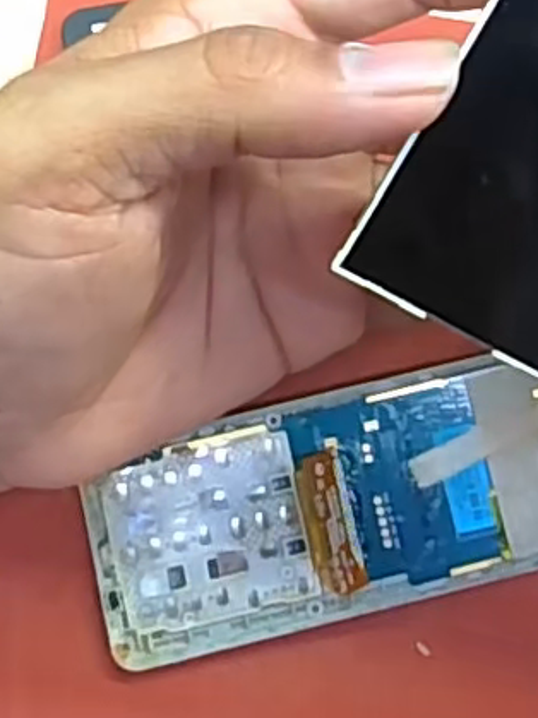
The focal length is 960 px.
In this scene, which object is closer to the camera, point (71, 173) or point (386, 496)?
point (71, 173)

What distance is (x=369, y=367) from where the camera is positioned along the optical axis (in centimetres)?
23.8

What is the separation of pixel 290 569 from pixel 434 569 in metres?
0.034

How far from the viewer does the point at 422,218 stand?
0.476 feet

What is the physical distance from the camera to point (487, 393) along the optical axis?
0.237 metres

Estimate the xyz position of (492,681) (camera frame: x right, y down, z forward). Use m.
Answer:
(0.053, 0.074, 0.247)

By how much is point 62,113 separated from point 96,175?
0.010 m

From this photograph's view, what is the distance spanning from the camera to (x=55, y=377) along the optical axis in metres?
0.159

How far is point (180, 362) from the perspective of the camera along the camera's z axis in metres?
0.186

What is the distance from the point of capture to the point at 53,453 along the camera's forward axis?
0.181 meters

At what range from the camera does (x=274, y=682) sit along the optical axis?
0.246 m

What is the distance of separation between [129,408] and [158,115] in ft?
0.221

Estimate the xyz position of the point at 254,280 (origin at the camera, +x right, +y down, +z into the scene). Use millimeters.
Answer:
(-3, -16, 185)

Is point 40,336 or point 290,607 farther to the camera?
point 290,607

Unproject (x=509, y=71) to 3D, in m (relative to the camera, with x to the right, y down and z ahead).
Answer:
(0.036, -0.043, 0.137)

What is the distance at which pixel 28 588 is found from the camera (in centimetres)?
24.1

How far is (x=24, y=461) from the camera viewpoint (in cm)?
18.1

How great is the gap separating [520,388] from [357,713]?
0.086m

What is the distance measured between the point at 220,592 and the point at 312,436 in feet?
0.135
